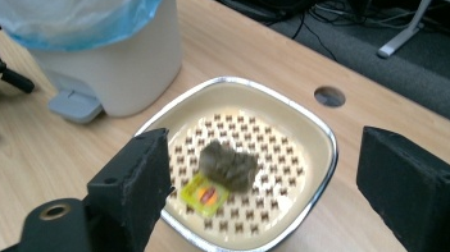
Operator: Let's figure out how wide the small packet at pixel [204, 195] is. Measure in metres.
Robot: Approx. 0.030 m.
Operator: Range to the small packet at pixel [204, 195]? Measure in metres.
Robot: Approx. 0.208 m.
